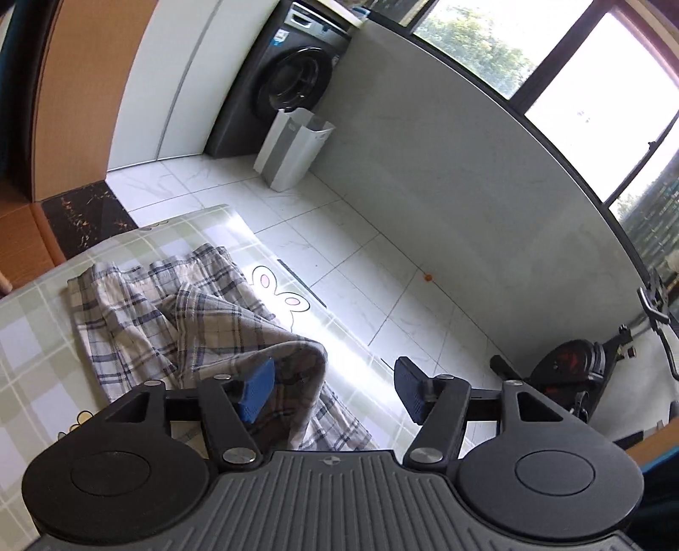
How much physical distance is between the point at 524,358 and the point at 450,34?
6.366ft

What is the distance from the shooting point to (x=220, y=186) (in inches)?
49.08

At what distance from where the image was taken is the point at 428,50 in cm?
132.6

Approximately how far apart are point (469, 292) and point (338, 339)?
1.570m

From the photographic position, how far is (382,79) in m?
1.408

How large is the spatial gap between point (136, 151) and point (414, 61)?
1.371 meters

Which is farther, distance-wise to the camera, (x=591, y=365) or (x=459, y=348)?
(x=459, y=348)

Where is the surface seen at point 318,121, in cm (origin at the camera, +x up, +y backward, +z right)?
(85.0, -148.6, -8.0)

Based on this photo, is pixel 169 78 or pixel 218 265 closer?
pixel 218 265

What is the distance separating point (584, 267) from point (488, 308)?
0.621m

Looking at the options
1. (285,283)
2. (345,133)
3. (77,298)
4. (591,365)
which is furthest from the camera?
(345,133)

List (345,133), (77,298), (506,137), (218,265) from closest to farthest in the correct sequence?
(77,298), (218,265), (506,137), (345,133)

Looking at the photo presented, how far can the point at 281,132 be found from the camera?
129.1 centimetres

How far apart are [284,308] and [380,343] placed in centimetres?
92.4

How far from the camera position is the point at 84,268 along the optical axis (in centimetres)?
18.9

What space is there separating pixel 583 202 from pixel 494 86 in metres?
0.772

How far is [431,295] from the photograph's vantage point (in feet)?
5.381

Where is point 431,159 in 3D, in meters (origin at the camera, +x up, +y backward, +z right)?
(0.650, -1.493, 0.495)

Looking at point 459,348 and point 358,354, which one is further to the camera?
point 459,348

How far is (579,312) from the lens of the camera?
55.18 inches

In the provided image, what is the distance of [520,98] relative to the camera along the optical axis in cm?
127.5

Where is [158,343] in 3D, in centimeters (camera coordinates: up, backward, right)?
(-3.9, -19.7, -12.3)

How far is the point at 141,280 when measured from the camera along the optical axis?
216mm
